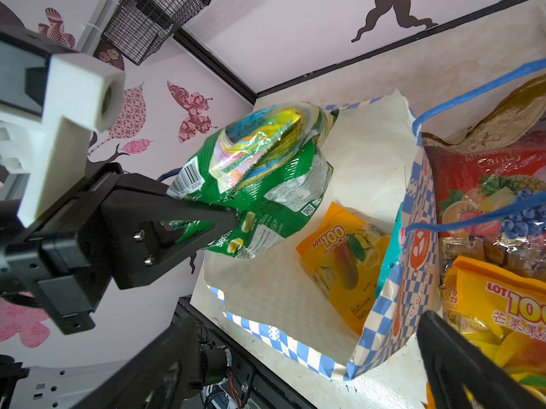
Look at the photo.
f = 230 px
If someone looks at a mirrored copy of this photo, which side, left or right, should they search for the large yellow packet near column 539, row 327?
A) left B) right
A
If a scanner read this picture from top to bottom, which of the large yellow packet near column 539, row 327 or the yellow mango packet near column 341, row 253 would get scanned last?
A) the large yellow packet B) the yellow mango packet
A
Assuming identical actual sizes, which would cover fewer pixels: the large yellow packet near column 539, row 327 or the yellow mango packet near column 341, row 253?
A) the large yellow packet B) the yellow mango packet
B
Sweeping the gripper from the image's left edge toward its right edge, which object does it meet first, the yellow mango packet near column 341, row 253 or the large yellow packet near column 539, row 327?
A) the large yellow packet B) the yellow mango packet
B
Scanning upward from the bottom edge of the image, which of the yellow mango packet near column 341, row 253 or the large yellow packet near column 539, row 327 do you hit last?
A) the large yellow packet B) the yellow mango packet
B
